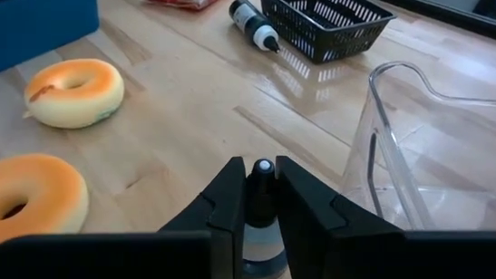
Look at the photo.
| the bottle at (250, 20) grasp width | 33mm |
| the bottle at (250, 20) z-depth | 369mm |
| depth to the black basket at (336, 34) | 322mm |
